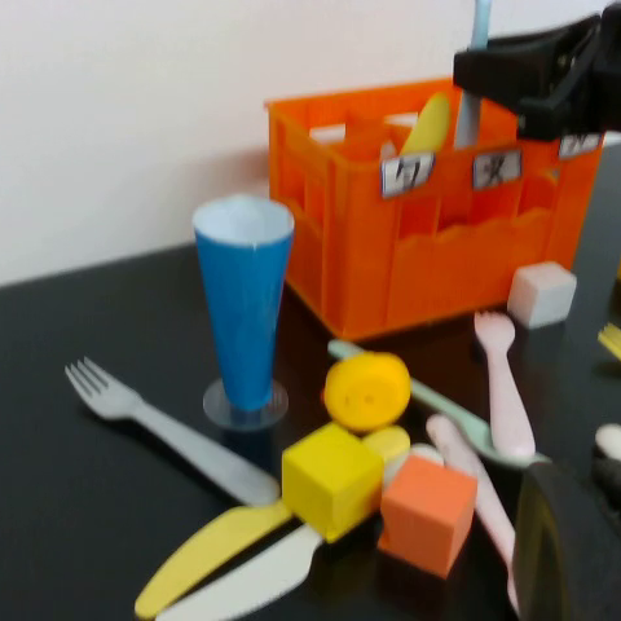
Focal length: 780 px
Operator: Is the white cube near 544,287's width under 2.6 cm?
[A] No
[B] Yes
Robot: A
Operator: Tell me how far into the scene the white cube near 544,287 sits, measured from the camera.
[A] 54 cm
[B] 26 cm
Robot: A
